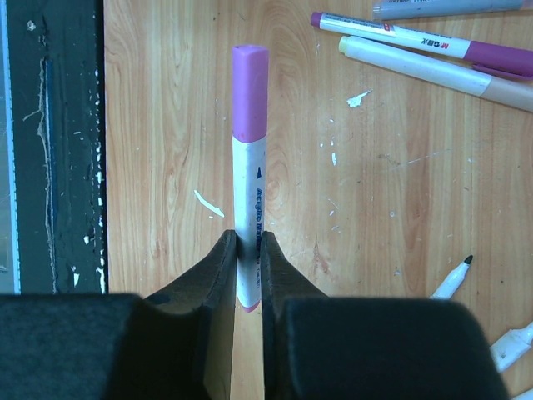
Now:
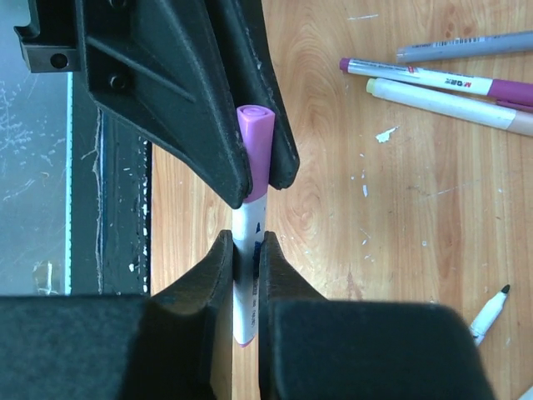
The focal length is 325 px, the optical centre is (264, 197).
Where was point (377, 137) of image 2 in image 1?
[348, 101]
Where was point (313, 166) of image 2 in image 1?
[280, 132]
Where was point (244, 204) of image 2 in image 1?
moved
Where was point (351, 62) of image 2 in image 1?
[324, 16]
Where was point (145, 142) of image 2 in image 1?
[97, 103]
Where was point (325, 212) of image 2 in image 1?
[292, 181]
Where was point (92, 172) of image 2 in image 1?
[38, 135]
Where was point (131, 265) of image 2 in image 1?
[86, 237]
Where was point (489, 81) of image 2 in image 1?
[466, 43]
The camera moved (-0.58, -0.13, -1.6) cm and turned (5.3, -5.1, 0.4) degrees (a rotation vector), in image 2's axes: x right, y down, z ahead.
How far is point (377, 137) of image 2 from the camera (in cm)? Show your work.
Match in image 1: (348, 101)
Lens distortion: small
Corrected for the turn = (348, 101) rotated by (-5.3, 5.1, -0.4) degrees = (377, 130)
Disparity in y = 130 − 137 = -7 px, too small to triangulate
Depth ≈ 23.8 cm
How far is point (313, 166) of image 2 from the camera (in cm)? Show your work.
Match in image 1: (280, 132)
Lens distortion: small
Corrected for the turn = (280, 132) rotated by (-5.3, 5.1, -0.4) degrees = (308, 162)
Disparity in x = 308 − 313 = -5 px, too small to triangulate
Depth ≈ 25.9 cm
